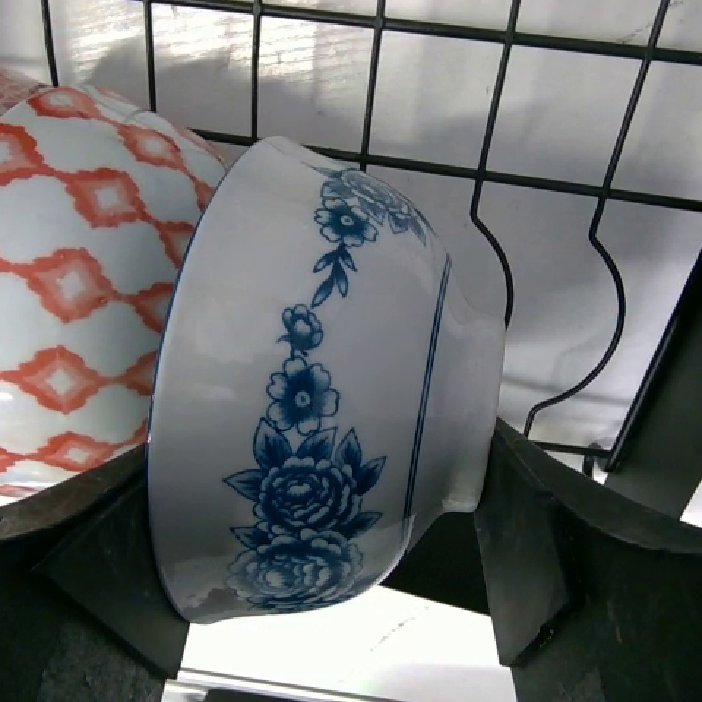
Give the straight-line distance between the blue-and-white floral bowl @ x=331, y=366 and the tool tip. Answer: ~5.9 cm
